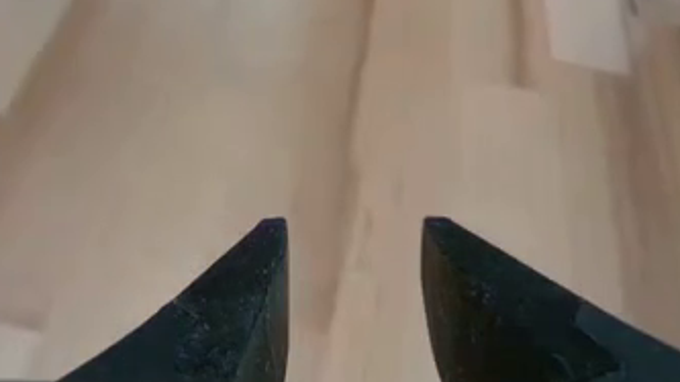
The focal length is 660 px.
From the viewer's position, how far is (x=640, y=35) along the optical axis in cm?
35.3

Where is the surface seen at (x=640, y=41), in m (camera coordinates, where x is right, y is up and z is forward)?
(0.157, 0.079, 0.350)

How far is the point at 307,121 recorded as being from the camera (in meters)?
0.28

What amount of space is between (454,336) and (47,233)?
17.6 cm

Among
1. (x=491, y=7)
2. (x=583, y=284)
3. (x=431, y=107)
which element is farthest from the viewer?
(x=491, y=7)

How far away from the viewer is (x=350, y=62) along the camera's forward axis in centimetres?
30.0

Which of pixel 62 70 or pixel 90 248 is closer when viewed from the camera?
pixel 90 248

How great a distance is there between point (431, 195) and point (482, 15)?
119 millimetres

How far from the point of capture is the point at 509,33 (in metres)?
0.33

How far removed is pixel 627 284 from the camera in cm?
26.5

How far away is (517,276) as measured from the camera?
8.6cm

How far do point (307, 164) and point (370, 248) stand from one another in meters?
0.04

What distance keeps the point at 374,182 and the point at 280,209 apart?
0.04 meters

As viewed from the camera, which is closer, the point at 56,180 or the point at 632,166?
the point at 56,180

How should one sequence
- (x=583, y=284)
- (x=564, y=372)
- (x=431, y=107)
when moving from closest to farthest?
(x=564, y=372) < (x=583, y=284) < (x=431, y=107)

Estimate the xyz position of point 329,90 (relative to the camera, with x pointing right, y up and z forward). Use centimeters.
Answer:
(-0.5, 4.4, 28.8)

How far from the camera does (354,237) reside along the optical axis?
9.91 inches

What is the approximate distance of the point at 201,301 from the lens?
0.249ft

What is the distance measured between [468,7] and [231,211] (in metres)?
0.17

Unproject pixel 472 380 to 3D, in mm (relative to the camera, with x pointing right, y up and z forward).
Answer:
(17, -24, 89)

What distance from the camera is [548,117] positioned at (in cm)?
30.6

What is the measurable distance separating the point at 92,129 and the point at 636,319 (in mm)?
219
